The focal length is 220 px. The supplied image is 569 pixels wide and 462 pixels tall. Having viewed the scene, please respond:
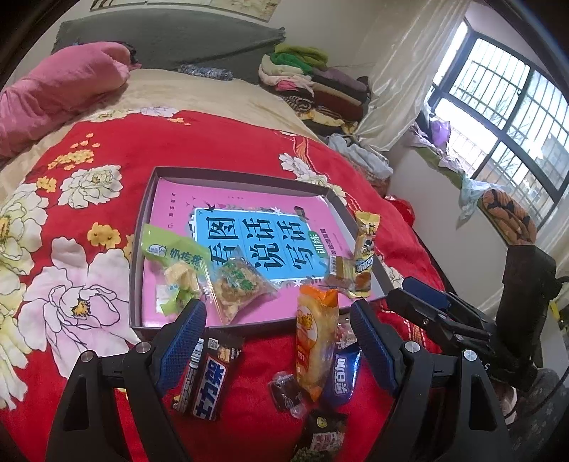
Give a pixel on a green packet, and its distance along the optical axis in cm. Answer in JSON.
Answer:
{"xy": [174, 254], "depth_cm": 19.9}

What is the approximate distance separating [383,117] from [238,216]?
1.722 meters

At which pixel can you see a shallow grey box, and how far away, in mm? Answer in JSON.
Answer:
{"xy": [142, 227], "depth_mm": 201}

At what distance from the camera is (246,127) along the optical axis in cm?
55.2

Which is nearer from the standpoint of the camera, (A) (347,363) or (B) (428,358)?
(B) (428,358)

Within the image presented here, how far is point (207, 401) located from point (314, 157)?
60.2cm

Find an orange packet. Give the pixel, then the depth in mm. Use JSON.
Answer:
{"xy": [314, 338], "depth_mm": 151}

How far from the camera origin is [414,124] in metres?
1.529

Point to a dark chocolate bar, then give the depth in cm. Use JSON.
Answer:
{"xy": [209, 380], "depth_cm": 13.1}

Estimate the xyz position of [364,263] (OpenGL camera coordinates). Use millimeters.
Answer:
(107, -25, -263)

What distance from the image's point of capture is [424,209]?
1.461m

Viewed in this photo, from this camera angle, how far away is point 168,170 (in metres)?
0.270

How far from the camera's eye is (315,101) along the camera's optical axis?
1487 mm

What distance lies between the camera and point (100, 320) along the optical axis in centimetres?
13.8

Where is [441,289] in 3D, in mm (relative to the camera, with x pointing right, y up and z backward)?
(354, -101, -379)

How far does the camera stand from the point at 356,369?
15.9cm

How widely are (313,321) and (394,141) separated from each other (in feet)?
5.521

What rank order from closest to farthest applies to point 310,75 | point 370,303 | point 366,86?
point 370,303 → point 310,75 → point 366,86

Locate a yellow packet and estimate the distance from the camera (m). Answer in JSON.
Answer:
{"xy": [364, 245], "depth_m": 0.266}

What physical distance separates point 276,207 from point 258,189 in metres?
0.043

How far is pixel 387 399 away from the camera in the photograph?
0.618 ft

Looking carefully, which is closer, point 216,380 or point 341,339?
point 216,380

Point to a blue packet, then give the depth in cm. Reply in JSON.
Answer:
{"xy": [343, 377], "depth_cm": 15.7}
